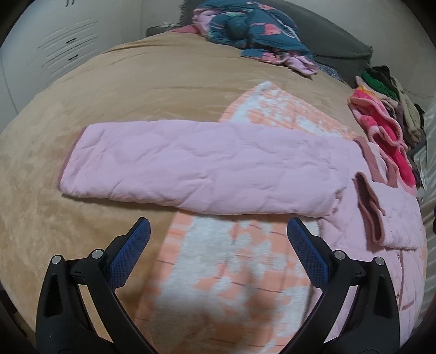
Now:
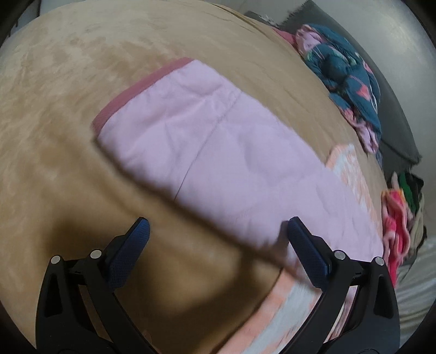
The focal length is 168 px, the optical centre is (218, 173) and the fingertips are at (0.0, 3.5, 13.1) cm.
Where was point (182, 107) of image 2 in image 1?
[87, 157]
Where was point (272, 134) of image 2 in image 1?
[135, 137]
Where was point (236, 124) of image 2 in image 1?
[112, 147]
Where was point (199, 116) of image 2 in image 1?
[94, 156]
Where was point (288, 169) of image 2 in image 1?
[146, 150]
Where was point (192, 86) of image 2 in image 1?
[87, 144]
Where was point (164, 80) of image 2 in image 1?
[74, 150]
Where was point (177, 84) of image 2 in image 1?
[80, 148]
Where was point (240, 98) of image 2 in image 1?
[117, 129]
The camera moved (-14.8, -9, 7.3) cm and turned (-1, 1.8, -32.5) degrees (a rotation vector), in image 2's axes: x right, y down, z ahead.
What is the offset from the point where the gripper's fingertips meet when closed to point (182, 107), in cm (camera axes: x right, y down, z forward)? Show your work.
Same point in image 1: (87, 157)
Lens distortion: too large to triangulate
Depth by eye ~ 14.0 cm
Right of the camera ~ -3.2 cm
Down from the camera ~ -5.9 cm
From the fingertips = (right, down, depth) - fingertips = (-3.2, -5.9, 14.0) - (0.0, 3.5, 13.1) = (-3.2, -9.4, 0.9) cm
Between the fingers? no
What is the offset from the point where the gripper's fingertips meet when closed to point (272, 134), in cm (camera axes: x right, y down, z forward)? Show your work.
Same point in image 1: (135, 137)
Lens distortion: too large to triangulate
Depth by eye ~ 17.6 cm
Right of the camera ~ 6.0 cm
Down from the camera ~ -4.3 cm
From the fingertips = (right, down, depth) - fingertips = (6.0, -4.3, 17.6) - (0.0, 3.5, 13.1) = (6.0, -7.8, 4.5) cm
Between the fingers? no
